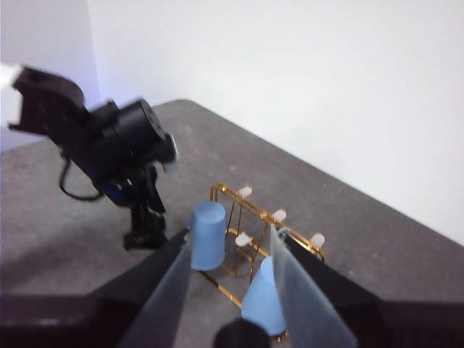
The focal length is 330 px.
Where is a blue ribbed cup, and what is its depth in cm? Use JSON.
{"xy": [208, 217], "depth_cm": 54.7}
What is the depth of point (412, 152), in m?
0.770
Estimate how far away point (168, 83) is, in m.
1.207
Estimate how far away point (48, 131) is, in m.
0.358
